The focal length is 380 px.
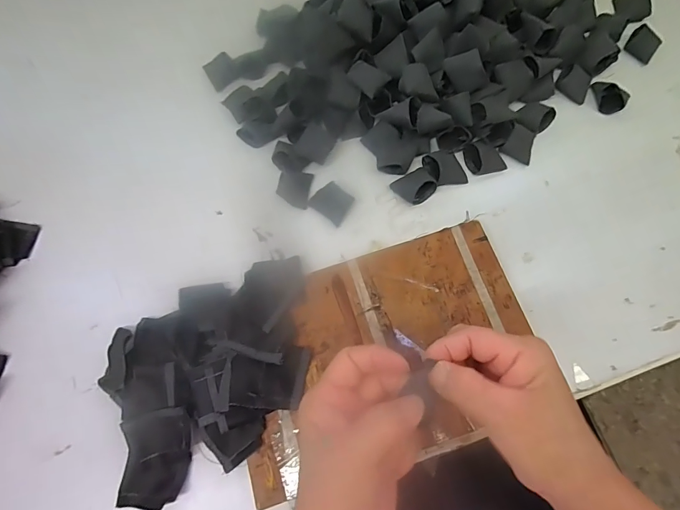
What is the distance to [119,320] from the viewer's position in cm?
38.4

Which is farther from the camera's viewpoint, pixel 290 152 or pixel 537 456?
pixel 290 152

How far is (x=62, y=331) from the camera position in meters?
0.382

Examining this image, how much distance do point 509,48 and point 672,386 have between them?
3.702ft

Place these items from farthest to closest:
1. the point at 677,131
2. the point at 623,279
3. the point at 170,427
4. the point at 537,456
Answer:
the point at 677,131 → the point at 623,279 → the point at 170,427 → the point at 537,456

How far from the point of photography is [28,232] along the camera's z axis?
41.8 centimetres

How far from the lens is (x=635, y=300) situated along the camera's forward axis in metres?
0.354

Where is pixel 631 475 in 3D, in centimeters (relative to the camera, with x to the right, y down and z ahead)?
(75.5, 56.9, 95.5)

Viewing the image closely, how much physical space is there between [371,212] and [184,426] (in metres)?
0.261

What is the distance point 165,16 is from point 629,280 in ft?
2.340

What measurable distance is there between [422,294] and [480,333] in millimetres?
131

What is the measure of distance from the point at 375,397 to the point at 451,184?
0.256 meters

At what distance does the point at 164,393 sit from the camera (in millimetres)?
333

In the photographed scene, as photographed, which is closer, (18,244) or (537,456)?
(537,456)

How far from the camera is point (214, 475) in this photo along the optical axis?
1.085ft

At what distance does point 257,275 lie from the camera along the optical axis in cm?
36.7

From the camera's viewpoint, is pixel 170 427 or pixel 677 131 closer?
pixel 170 427

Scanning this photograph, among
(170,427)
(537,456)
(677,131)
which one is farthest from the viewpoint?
(677,131)

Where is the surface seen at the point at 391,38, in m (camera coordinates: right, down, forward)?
(0.056, -0.233, 0.409)

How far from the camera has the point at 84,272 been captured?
40.6 cm

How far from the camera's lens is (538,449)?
7.68 inches

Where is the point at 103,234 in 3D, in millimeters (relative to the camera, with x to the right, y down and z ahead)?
(-254, -22, 423)

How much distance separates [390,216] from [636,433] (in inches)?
41.87
